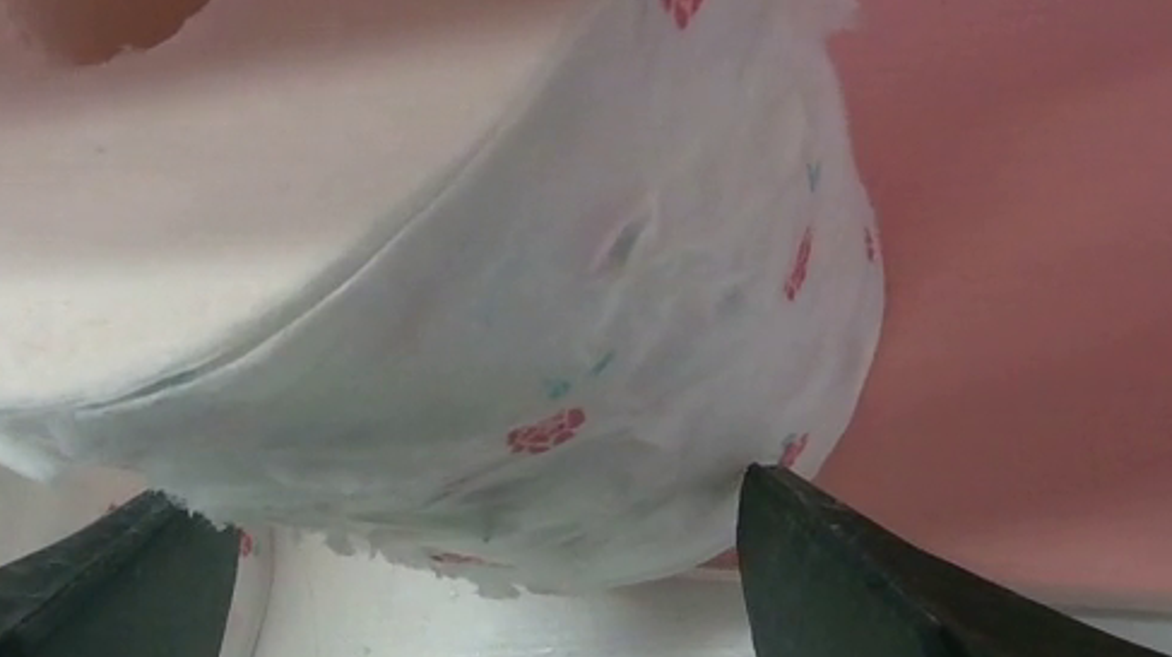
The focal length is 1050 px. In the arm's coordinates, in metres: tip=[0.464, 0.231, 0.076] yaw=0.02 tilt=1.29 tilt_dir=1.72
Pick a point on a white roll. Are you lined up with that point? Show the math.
White roll: pixel (323, 198)
Spot straight below the gripper: (488, 482)
Gap right in the picture: about 0.024 m, ignoring height (the point only appears left of the landing spot because of the viewpoint)
Gap up in the picture: about -0.001 m
Picture right, in the arm's axes = (cos(yaw), sin(yaw)) = (cos(0.02), sin(0.02)) = (1.000, 0.020)
Picture up, in the arm's axes = (-sin(yaw), cos(yaw)) = (-0.020, 1.000)
Move = gap right * picture right + gap up * picture up = 0.024 * (1.000, 0.020) + (-0.001) * (-0.020, 1.000) = (0.024, -0.001) m
New position = tip + move = (0.464, 0.231) + (0.024, -0.001) = (0.488, 0.230) m
Distance to move = sqrt(0.024^2 + (-0.001)^2) = 0.024 m
Lined up (within 0.02 m)? 0.024 >= 0.02, so no
